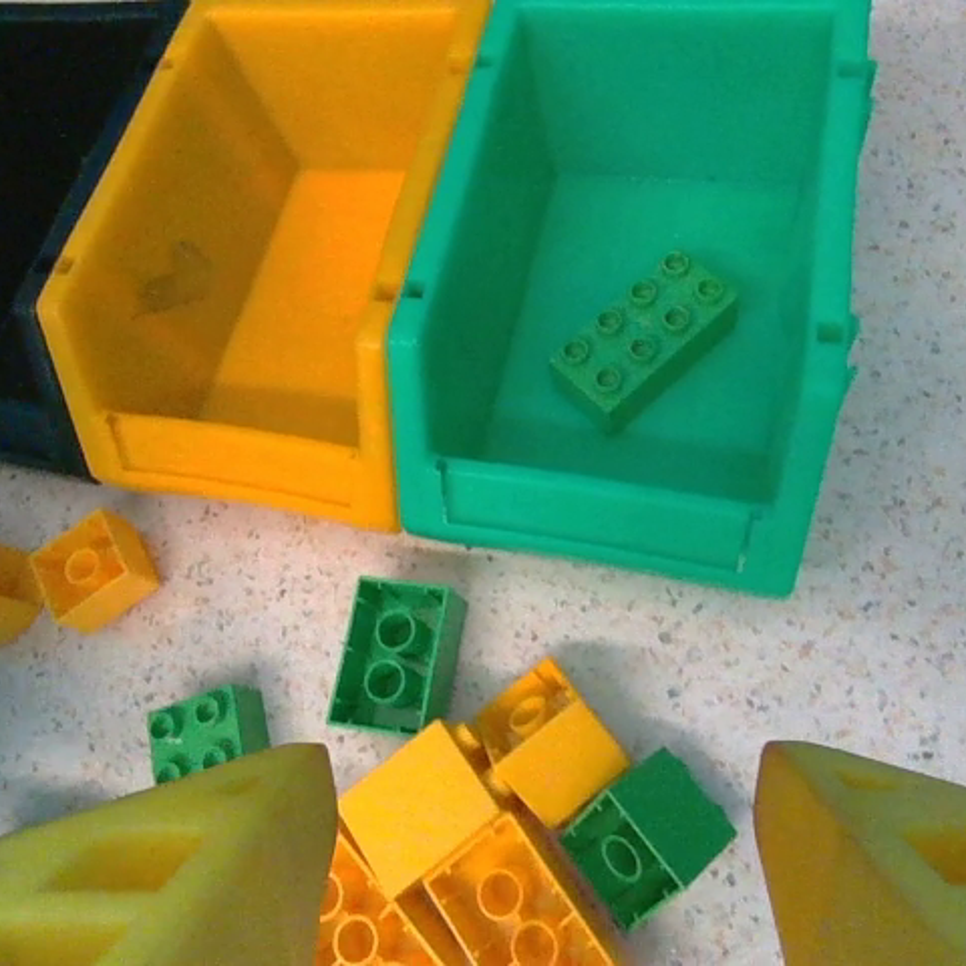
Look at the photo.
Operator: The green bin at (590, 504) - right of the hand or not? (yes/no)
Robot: Yes.
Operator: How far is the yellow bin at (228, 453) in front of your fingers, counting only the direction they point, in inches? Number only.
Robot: 6.8
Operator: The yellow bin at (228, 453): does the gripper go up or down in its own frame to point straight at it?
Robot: down
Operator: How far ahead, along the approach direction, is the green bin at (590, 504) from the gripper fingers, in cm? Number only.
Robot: 13.7
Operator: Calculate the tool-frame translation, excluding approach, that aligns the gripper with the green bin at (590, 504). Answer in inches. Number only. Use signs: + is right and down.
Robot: (0.6, 1.3)
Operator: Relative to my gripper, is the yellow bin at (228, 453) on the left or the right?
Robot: left
